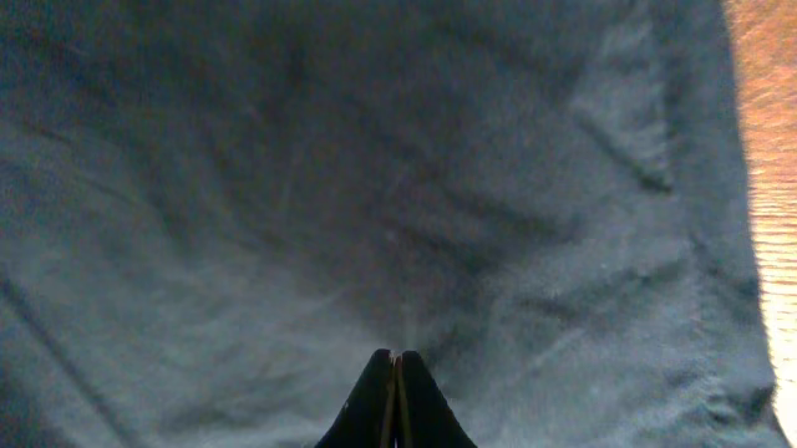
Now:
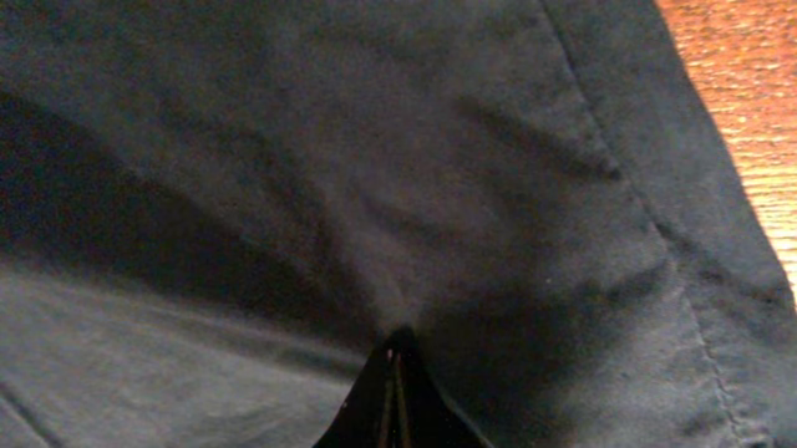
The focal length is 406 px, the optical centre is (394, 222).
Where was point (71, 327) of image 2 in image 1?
[125, 280]
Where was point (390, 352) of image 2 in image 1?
on the gripper
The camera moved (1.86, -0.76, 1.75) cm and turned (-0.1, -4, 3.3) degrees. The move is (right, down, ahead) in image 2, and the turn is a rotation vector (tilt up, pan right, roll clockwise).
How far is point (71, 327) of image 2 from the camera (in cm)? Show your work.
In image 1: (125, 280)
Lens distortion: small
Without the rotation = (125, 280) rotated by (0.1, 4, -3.3) degrees = (168, 291)
Parallax in x = 168 - 71 = 97 px
Pixels from centre = 168 - 394 = -226 px
Depth = (focal length * move right - pixels from centre * move ahead) / parallax = (406 * 1.86 - (-226) * 1.75) / 97 = (755.16 - (-395.5)) / 97 = 1150.66 / 97 = 11.9 cm
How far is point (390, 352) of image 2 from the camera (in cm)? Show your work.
In image 1: it moves with the camera, so can't triangulate
Depth ≈ 9.0 cm
